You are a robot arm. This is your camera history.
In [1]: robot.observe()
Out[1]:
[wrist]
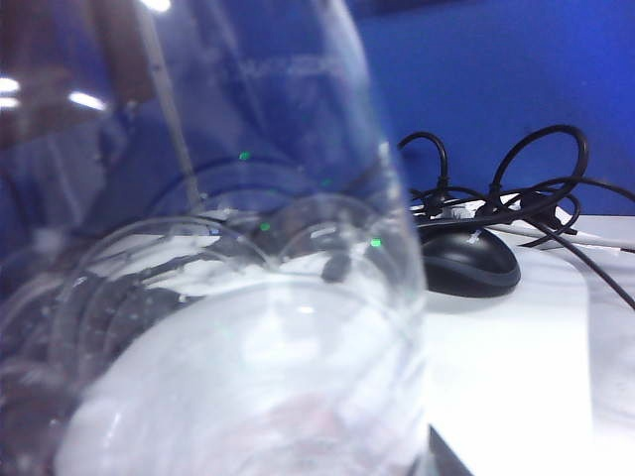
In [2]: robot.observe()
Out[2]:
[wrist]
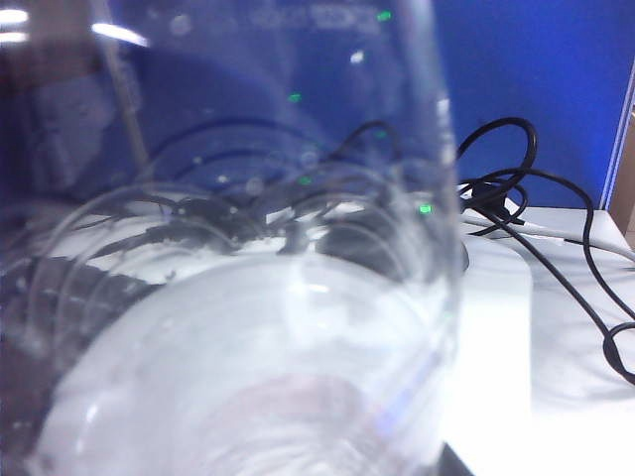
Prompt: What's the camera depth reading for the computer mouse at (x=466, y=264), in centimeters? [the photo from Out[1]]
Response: About 27.8 centimetres

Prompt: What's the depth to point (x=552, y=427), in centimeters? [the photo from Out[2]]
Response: About 25.5 centimetres

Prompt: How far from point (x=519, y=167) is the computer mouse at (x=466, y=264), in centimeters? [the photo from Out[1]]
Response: About 21.2 centimetres

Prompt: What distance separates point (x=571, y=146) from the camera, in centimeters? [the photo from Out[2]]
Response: About 42.0 centimetres

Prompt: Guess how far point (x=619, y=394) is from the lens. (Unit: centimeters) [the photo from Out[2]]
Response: About 27.3 centimetres

